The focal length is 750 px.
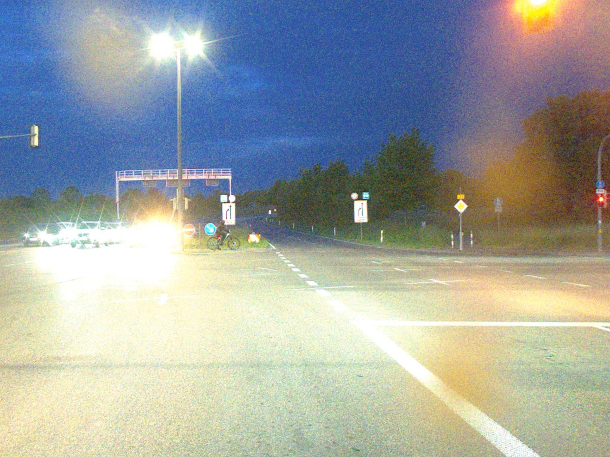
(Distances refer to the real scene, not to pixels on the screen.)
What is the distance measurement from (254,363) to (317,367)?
0.70m

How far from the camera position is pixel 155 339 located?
10116 mm

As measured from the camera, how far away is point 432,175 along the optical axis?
230ft

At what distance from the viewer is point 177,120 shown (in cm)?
4181

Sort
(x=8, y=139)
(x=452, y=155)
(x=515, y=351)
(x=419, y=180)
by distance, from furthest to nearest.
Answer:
(x=419, y=180)
(x=452, y=155)
(x=8, y=139)
(x=515, y=351)

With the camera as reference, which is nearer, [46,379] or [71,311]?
[46,379]

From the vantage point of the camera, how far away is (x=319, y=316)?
503 inches

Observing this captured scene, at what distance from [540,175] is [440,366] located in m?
52.1

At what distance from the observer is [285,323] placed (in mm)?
11819

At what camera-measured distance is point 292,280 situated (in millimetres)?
21431

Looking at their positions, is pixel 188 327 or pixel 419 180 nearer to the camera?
pixel 188 327

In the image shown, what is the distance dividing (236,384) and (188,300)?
27.3 ft

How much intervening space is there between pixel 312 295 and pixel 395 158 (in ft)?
177

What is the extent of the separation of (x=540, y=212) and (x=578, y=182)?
19.6 feet

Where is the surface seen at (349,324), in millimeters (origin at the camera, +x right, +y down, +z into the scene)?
(698, 1444, 11873)

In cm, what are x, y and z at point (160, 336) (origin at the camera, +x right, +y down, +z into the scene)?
(-199, 143, 1023)

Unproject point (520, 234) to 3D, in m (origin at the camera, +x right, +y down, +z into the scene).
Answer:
(13.85, 0.39, 49.05)

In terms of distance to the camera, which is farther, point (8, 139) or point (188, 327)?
point (8, 139)

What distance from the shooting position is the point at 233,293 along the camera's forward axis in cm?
1729

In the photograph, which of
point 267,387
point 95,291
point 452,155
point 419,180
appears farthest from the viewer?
point 419,180

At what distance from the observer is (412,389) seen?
7.11 meters

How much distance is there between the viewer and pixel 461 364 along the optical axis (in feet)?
27.9

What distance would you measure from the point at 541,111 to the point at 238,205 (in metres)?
29.7
